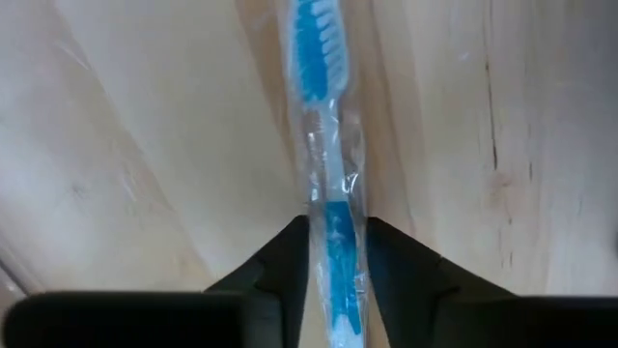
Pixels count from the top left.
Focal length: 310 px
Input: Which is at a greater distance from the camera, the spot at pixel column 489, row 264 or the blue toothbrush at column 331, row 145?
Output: the spot at pixel column 489, row 264
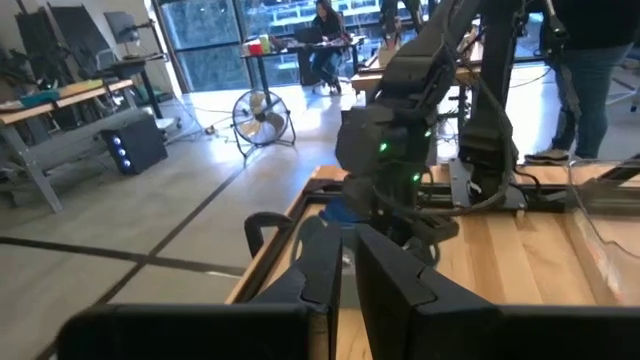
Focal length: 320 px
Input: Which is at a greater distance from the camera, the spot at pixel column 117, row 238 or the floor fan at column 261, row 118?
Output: the floor fan at column 261, row 118
